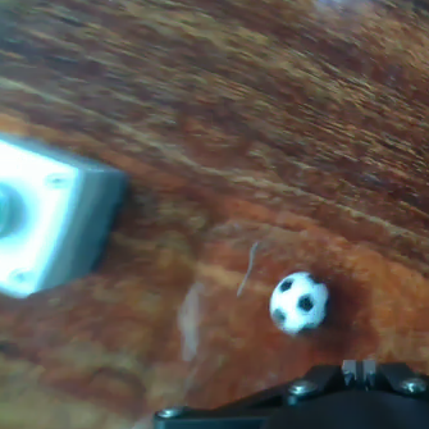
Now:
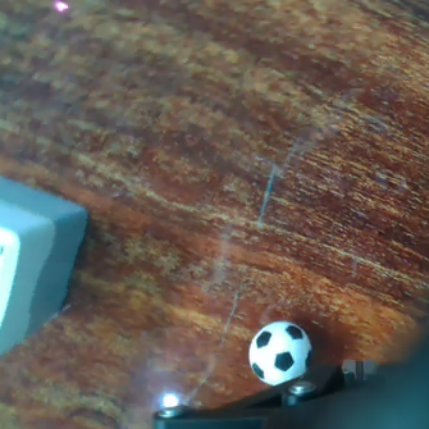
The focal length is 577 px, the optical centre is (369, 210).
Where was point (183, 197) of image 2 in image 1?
[213, 162]
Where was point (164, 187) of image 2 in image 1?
[196, 153]
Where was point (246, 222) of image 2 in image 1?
[269, 184]
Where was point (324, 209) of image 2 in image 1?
[339, 172]
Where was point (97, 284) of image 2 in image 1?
[129, 244]
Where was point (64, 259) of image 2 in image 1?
[104, 213]
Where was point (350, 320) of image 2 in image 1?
[362, 276]
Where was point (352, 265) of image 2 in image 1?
[365, 224]
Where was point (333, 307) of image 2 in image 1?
[347, 264]
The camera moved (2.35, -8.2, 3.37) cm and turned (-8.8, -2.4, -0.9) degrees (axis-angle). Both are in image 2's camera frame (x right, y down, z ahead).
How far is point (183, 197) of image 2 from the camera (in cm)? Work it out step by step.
Same point in image 1: (213, 162)
Lens distortion: small
Corrected for the turn = (213, 162) rotated by (8.8, 2.4, 0.9) degrees = (237, 70)
Parallax in y = 70 - 197 = -127 px
Pixels from centre = 70 - 210 = -140 px
Depth = (focal length · move down - pixels from centre · move ahead) / parallax = (577 · (-8.2) - (-140) · 3.37) / (-127) = (-4731.4 - (-471.8)) / (-127) = -4259.6 / (-127) = 33.5 cm
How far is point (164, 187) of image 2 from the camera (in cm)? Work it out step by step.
Same point in image 1: (196, 153)
Lens distortion: small
Corrected for the turn = (196, 153) rotated by (8.8, 2.4, 0.9) degrees = (219, 60)
Parallax in y = 60 - 187 = -127 px
Pixels from centre = 60 - 210 = -150 px
Depth = (focal length · move down - pixels from centre · move ahead) / parallax = (577 · (-8.2) - (-150) · 3.37) / (-127) = (-4731.4 - (-505.5)) / (-127) = -4225.9 / (-127) = 33.3 cm
